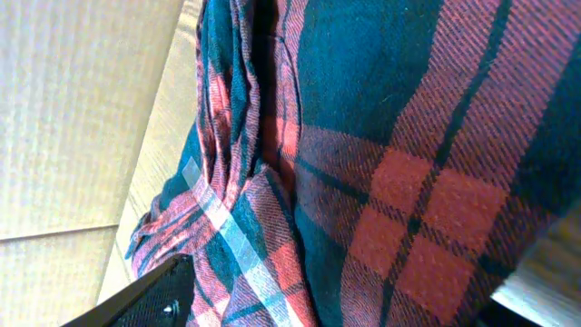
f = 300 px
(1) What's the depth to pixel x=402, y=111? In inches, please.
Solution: About 3.0 in from the camera.
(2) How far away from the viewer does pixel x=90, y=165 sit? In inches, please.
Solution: Looks like 11.5 in.
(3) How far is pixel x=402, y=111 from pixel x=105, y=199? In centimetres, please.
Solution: It's about 34.3 cm.
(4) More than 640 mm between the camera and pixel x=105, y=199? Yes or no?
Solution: No.
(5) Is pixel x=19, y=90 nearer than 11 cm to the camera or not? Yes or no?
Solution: No.
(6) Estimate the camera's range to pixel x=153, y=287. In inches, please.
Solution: About 3.1 in from the camera.
